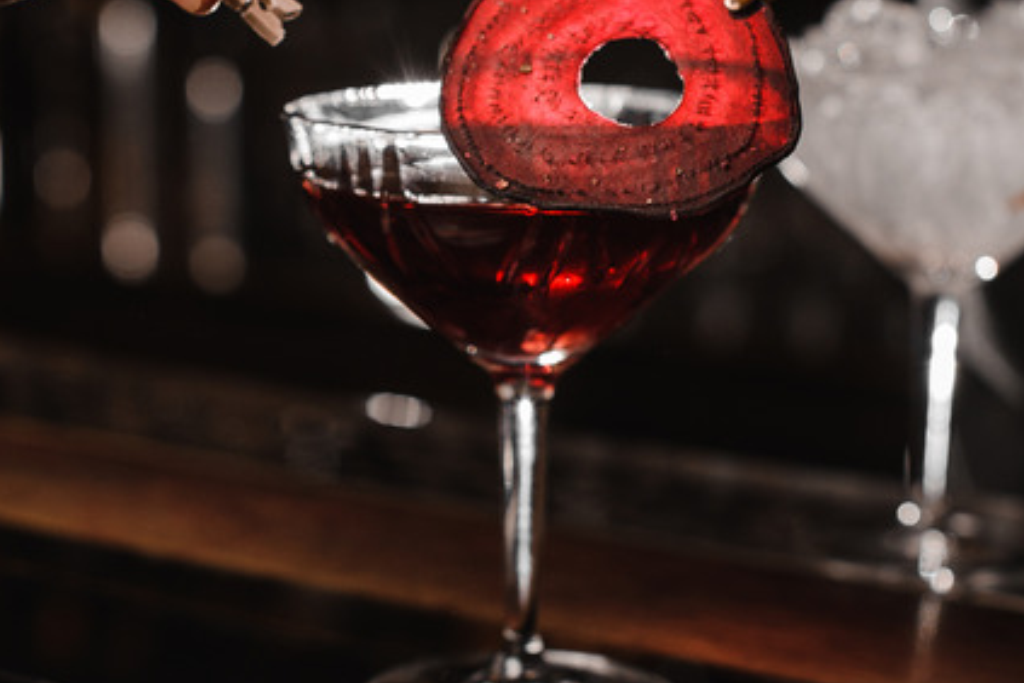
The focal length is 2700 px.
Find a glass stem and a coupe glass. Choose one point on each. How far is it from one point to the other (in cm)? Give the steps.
Glass stem: at (521, 521), depth ≈ 58.7 cm
Coupe glass: at (957, 197), depth ≈ 73.2 cm
Offset across the image ≈ 14.1 cm
Depth offset = 73.2 - 58.7 = 14.5 cm
Straight-line distance = √(offset across the image² + depth offset²) = √(14.1² + 14.5²) = 20.2 cm
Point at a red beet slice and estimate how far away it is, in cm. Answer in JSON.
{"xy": [587, 15], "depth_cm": 55.0}
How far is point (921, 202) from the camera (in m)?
0.73
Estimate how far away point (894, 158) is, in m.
0.73
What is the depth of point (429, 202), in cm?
57.3
